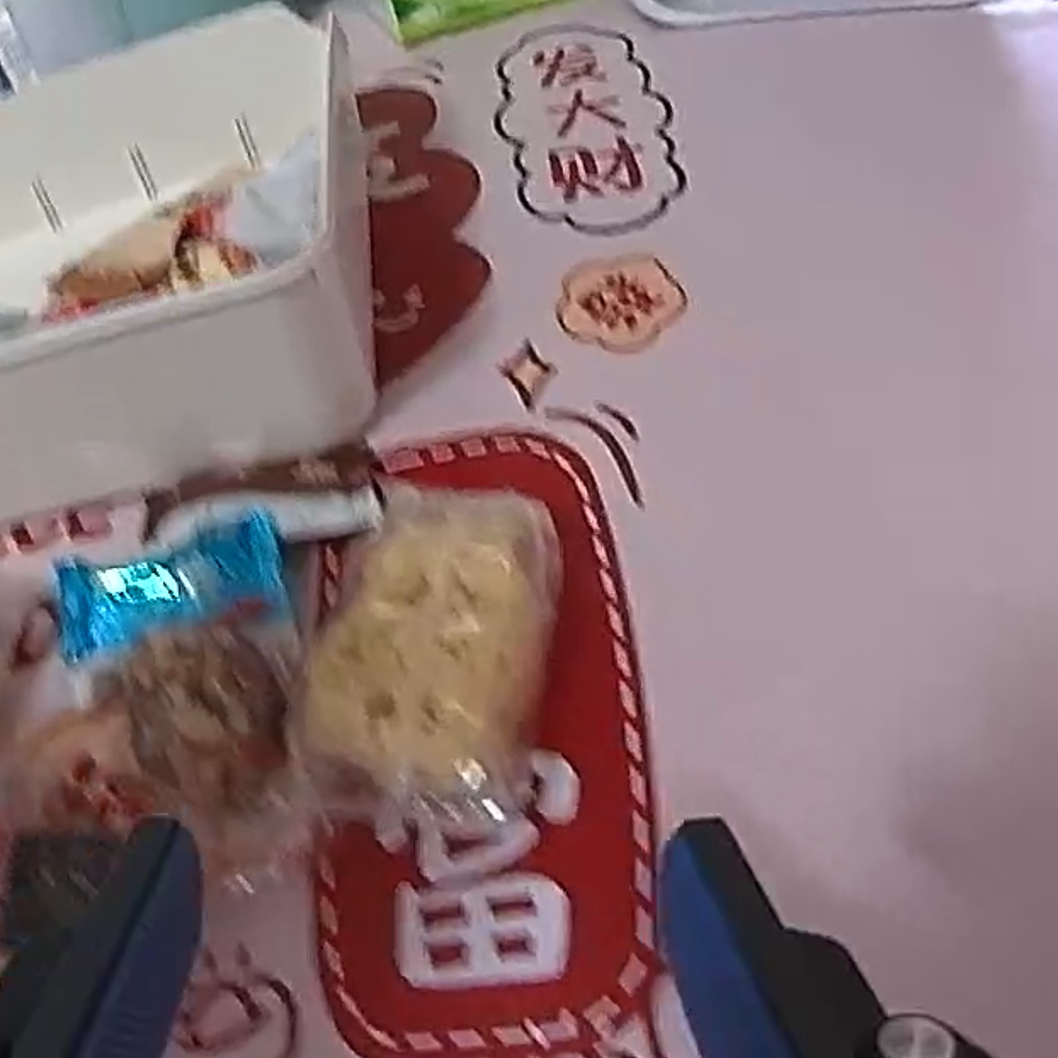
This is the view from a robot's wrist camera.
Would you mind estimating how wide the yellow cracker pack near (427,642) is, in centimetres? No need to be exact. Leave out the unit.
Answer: 6
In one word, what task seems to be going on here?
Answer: Sorting
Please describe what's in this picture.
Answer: Two blue and black gripper fingers hover over a pink surface printed with Chinese characters and red designs, where several wrapped snacks lie beside a white plastic bin holding more items.
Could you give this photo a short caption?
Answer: A gripper reaches toward wrapped snacks on a pink table.
